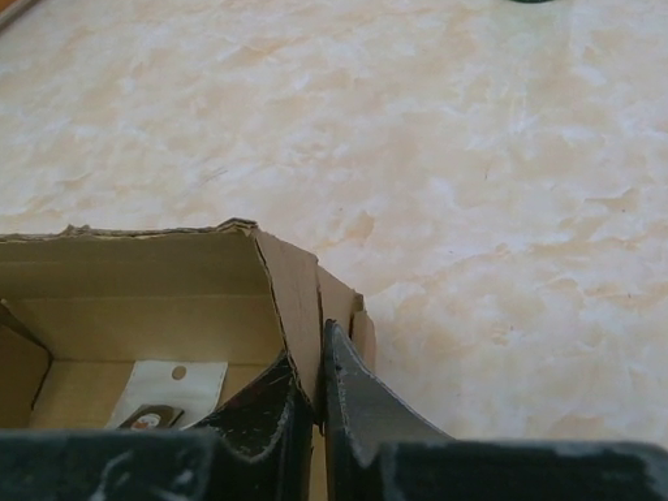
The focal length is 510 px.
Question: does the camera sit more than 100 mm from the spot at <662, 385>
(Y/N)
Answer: Y

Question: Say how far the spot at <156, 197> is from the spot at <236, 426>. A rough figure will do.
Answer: 288 mm

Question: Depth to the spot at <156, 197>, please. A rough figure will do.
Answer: 339 mm

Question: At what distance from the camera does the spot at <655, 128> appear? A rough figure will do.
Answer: 301 mm

